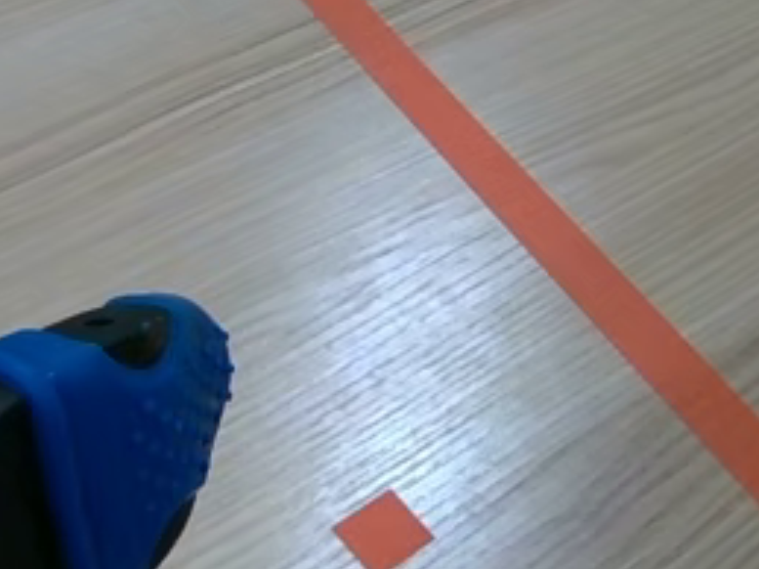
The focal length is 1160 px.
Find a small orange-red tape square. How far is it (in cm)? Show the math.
Position in the image: (388, 529)
Edge pixels: (351, 556), (412, 511)
Apparent size = sqrt((412 - 351)^2 + (556 - 511)^2) = 76 px
Real size: about 2.0 cm
Distance = focal length * real size / apparent size = 1160 * 2.0 / 76 = 30.5 cm
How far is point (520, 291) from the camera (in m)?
0.362
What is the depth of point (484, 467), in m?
0.326
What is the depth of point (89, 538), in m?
0.097
